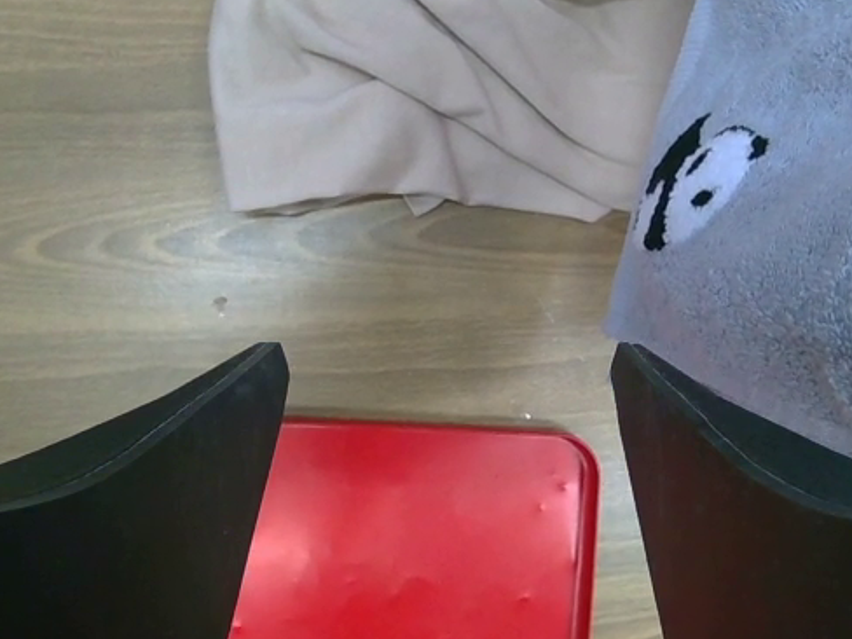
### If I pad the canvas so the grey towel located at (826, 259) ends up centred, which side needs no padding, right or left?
left

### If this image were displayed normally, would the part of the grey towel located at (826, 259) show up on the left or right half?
right

